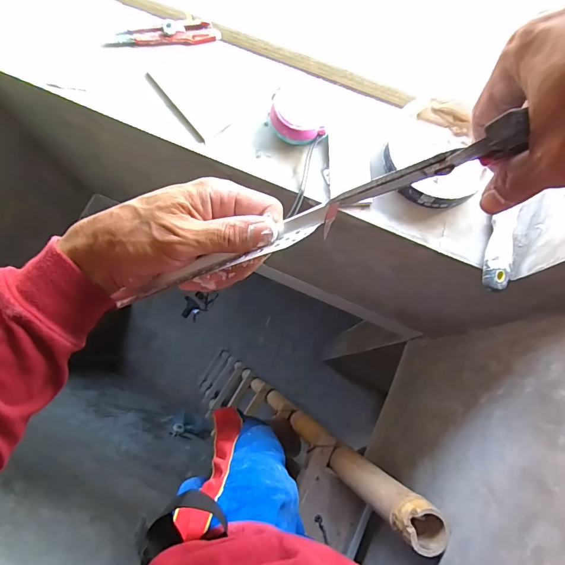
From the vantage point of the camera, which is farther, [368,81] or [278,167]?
[368,81]

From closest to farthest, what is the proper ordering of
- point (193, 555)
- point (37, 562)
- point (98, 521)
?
point (193, 555) → point (37, 562) → point (98, 521)

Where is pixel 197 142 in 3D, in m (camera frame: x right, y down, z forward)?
(-0.124, -0.204, 0.577)

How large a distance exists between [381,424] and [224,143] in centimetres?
87.1

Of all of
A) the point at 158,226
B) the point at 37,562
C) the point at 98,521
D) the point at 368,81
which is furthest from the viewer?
the point at 98,521

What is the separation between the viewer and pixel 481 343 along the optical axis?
73.5cm

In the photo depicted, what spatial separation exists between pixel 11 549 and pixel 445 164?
55.92 inches

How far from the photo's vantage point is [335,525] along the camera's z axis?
84.9 cm

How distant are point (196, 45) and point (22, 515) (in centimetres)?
143.7

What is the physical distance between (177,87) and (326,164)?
253mm

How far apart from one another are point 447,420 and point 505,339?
20.1 cm

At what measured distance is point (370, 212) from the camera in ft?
1.809

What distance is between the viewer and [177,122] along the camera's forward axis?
1.904 feet

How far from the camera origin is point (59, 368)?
266 millimetres

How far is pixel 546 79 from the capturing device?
15.4 centimetres

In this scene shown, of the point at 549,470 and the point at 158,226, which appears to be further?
the point at 549,470

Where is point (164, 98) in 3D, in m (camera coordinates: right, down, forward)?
(-0.176, -0.274, 0.589)

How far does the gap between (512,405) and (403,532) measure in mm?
241

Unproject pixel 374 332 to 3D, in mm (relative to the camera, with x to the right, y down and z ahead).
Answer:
(419, 225, 1802)

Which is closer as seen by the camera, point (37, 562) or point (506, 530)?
point (506, 530)

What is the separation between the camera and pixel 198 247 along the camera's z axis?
9.34 inches

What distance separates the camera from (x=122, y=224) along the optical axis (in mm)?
240

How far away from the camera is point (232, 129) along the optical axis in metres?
0.583
